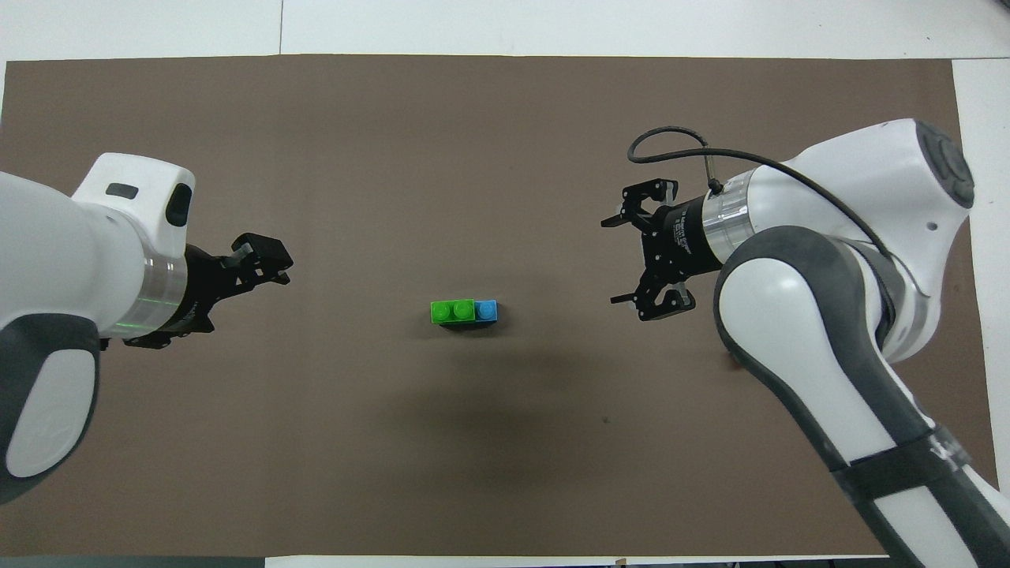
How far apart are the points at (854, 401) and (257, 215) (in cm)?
83.9
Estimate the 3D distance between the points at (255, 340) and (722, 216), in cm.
70.3
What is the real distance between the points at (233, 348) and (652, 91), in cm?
78.9
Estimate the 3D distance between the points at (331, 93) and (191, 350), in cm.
46.9
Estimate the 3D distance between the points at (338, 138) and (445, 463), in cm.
54.8
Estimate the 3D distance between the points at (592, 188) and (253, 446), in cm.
66.0
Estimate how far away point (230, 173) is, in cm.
87.7
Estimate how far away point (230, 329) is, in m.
0.845
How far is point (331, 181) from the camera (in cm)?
88.1
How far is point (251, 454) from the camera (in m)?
0.817
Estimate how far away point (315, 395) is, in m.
0.841
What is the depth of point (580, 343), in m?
0.848
